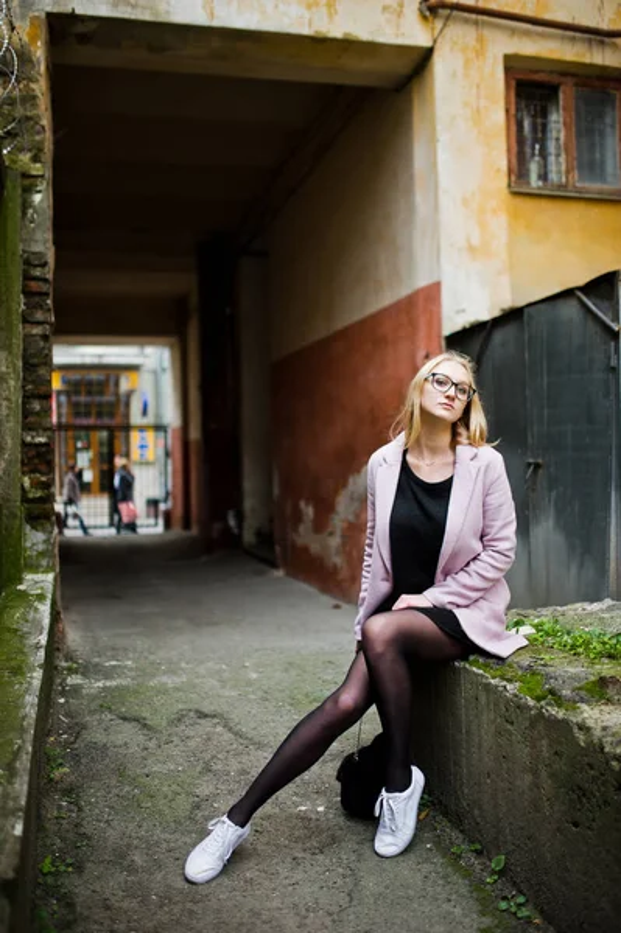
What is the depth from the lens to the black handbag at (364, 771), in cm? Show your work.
Edges: (376, 735), (371, 821)
Real size across the line of sight: about 31.6 cm
Size in the image = sqrt((376 - 371)^2 + (821 - 735)^2) = 86 px
Focal length: about 890 px
Distance from the camera = focal length * real size / size in the image = 890 * 31.6 / 86 = 327.0 cm
